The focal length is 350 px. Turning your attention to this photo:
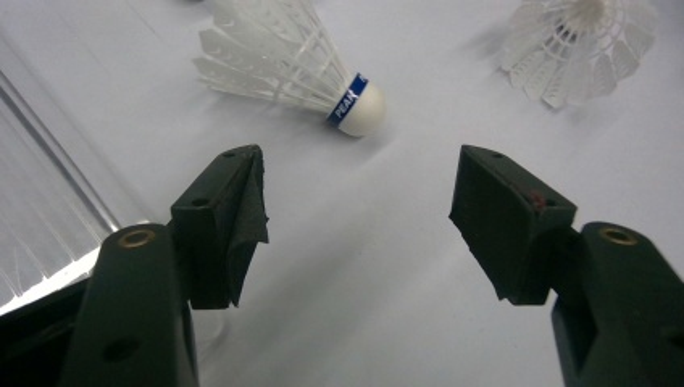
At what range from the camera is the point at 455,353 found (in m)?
0.14

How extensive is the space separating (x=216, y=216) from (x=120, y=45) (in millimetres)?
148

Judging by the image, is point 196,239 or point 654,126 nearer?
point 196,239

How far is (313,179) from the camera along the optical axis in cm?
16.1

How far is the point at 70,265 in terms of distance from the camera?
0.13 m

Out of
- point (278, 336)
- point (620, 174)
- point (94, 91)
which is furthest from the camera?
point (620, 174)

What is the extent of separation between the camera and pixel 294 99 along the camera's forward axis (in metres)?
0.15

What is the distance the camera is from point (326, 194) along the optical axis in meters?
0.16

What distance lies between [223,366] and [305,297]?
0.130 ft

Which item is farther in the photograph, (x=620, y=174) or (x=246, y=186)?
(x=620, y=174)

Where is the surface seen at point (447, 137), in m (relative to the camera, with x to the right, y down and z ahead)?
(0.055, -0.028, 0.179)

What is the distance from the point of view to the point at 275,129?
0.17 meters

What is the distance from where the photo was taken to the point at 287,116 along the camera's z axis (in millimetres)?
170

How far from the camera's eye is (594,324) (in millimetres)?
65

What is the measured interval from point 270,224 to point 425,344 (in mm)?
82

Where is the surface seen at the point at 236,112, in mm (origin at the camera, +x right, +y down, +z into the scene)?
(-50, -39, 167)

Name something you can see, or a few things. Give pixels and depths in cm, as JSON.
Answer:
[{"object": "shuttlecock", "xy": [299, 68], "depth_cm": 13.9}, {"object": "bench", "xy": [387, 323], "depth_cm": 14.5}]

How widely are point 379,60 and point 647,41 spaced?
122 millimetres
